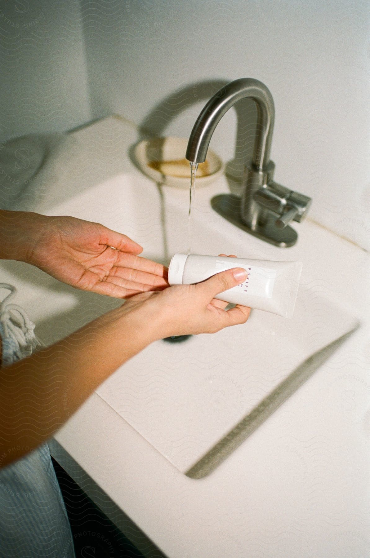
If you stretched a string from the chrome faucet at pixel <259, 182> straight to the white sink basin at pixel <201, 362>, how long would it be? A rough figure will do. The distance is about 0.24m.
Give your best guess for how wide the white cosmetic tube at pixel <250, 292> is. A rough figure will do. roughly 0.05m
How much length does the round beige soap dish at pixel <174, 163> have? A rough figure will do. close to 0.12m
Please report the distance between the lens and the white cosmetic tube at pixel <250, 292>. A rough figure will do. Somewhere near 0.55m.
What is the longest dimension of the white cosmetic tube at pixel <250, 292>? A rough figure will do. I'd guess 0.14m.
